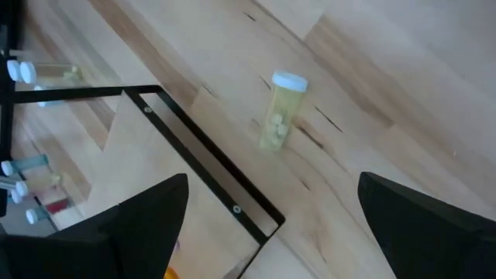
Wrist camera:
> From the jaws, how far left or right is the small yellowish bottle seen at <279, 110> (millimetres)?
right by 15
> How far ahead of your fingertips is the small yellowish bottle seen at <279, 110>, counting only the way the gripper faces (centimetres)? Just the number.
11.7
